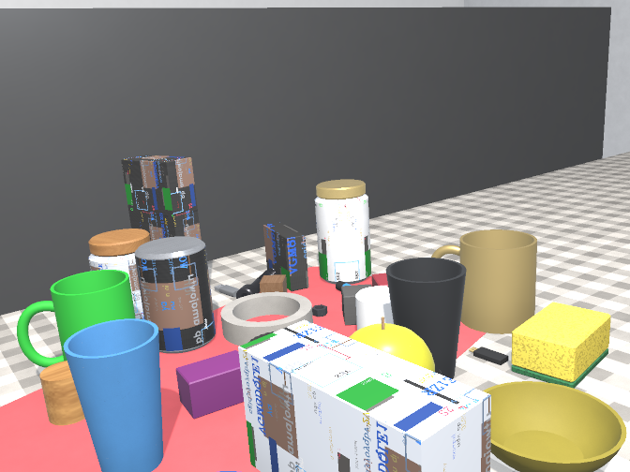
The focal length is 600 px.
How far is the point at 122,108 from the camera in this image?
0.960 m

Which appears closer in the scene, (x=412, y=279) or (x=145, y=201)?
(x=412, y=279)

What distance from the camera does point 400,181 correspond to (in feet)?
4.490

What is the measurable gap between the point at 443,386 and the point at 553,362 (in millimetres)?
217

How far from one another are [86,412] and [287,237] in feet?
1.294

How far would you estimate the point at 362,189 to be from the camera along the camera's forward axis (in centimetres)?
77.7

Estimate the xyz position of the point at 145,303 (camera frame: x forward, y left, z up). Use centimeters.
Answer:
(62.2, 17.6, -7.1)

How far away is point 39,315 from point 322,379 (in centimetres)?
53.7

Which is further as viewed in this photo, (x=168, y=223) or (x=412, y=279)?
(x=168, y=223)

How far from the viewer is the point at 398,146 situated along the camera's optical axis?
134.6 centimetres

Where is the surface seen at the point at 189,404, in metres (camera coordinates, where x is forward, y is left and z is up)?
(0.505, 0.106, -0.142)

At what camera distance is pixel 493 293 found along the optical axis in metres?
0.618

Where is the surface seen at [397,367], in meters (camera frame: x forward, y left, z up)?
(0.373, -0.051, -0.081)

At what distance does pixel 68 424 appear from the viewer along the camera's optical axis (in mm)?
508

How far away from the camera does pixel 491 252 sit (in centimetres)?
60.7

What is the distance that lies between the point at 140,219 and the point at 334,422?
1.581 feet

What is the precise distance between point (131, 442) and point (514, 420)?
0.284 m

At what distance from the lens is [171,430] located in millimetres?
491

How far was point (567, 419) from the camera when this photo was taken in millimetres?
454

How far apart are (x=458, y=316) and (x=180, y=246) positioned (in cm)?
28.8
